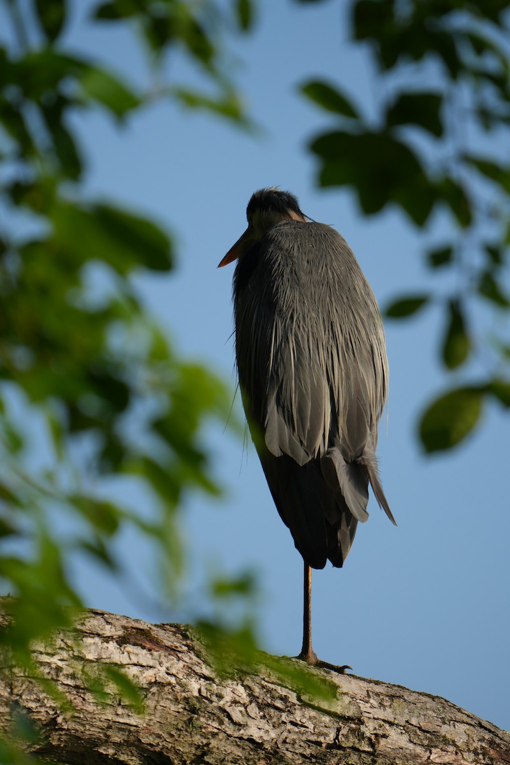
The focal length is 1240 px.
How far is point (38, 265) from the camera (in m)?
0.93
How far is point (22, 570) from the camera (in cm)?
94.8
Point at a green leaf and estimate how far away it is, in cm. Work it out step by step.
Position in the image: (109, 237)
Endpoints: (53, 222), (171, 254)
Size in pixels = √((171 − 53)² + (254 − 222)²) = 122 px
Physical size ≈ 9.0 cm
Distance = focal length × physical size ÷ size in pixels = 1240 × 9.0 ÷ 122 = 91.5 cm
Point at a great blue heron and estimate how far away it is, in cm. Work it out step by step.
Position in the image: (307, 375)
Endpoints: (284, 192), (342, 670)
Size in pixels = √((342 − 284)² + (670 − 192)²) = 482 px
Physical size ≈ 77.5 cm
Distance = focal length × physical size ÷ size in pixels = 1240 × 77.5 ÷ 482 = 199.4 cm
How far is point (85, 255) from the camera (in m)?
0.91
